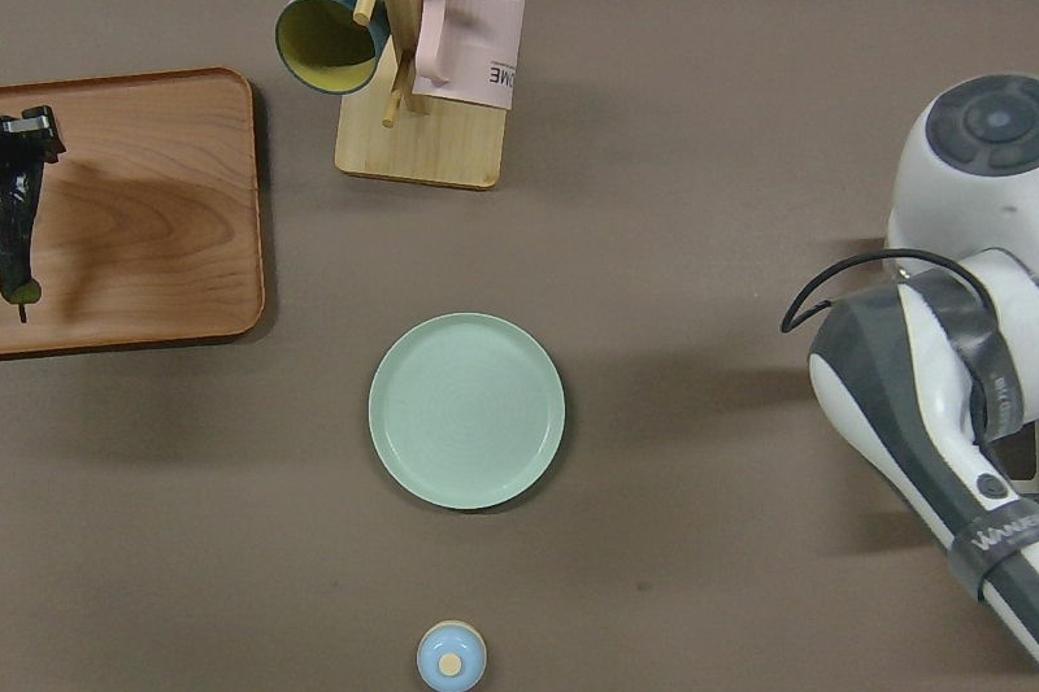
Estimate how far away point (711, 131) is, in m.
0.877
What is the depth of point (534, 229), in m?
0.871
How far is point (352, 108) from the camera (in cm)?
86.9
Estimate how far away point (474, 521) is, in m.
0.842
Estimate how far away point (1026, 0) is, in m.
0.888
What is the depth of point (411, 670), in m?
0.825
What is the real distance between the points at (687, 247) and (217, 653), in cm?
59.3
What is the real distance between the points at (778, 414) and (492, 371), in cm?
27.6
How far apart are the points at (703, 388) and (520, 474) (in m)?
0.193
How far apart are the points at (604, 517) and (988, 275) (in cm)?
45.6
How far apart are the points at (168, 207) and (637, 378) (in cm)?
48.0
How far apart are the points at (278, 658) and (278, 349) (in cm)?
29.1
